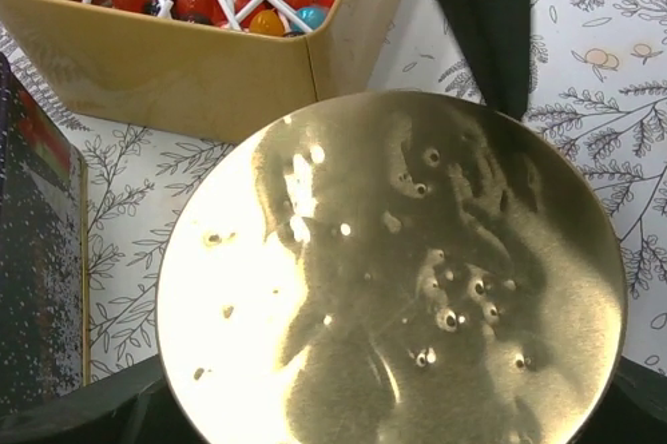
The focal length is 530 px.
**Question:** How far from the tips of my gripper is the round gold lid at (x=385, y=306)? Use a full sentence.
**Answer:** From the fingertips, the distance to the round gold lid at (x=385, y=306) comes to 6.3 centimetres.

